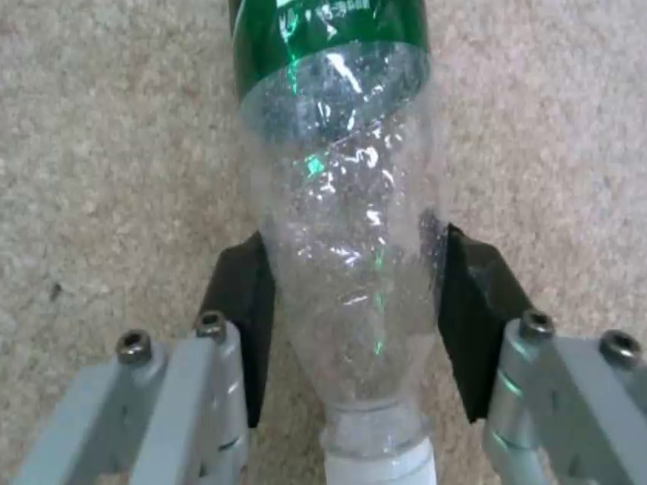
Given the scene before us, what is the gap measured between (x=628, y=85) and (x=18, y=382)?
279mm

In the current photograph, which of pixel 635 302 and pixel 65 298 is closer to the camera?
pixel 65 298

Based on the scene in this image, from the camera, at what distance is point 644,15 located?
7.97 inches

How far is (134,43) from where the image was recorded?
5.61 inches

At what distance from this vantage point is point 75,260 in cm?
12.6

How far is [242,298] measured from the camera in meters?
0.09

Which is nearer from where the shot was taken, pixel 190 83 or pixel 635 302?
pixel 190 83

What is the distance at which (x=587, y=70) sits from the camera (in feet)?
0.62

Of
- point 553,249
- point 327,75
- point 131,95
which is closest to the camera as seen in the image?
point 327,75

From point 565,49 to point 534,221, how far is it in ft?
0.24

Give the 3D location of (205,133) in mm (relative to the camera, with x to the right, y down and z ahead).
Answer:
(-45, -31, 143)

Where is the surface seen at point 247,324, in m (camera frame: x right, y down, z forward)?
(-0.018, 0.014, 0.087)

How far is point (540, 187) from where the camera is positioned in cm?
17.2

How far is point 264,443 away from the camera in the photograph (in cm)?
13.0

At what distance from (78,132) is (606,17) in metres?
0.25

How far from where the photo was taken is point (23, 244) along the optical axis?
0.12 meters

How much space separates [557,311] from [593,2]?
4.96 inches

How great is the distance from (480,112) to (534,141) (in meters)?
0.03

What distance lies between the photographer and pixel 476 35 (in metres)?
0.18

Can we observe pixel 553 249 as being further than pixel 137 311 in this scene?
Yes

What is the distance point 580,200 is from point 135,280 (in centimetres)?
19.1

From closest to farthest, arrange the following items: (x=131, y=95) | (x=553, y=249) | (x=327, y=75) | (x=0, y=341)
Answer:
(x=327, y=75) → (x=0, y=341) → (x=131, y=95) → (x=553, y=249)

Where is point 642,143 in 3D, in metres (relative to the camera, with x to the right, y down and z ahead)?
(0.158, -0.037, 0.189)
